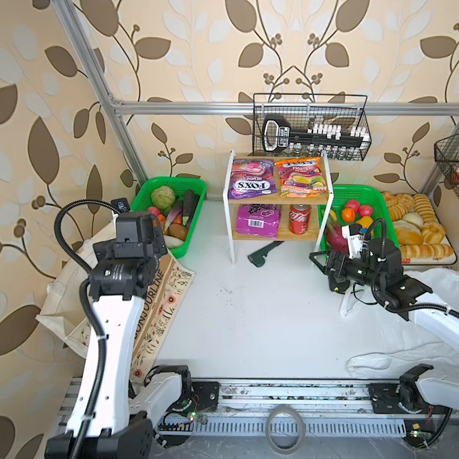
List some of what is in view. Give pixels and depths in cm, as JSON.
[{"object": "purple grape candy bag", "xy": [259, 220], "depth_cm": 85.5}, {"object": "orange fruit candy bag", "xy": [298, 180], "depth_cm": 77.0}, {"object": "green cabbage", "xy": [163, 197], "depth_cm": 112.2}, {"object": "purple Fox's candy bag", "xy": [246, 180], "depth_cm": 77.8}]
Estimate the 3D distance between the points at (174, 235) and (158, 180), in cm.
28.7
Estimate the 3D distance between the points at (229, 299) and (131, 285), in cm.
52.9
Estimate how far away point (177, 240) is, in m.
1.02
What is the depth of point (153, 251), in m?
0.62
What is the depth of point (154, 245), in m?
0.62
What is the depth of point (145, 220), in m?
0.51
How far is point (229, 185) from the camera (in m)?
0.77
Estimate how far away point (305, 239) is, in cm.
90.6
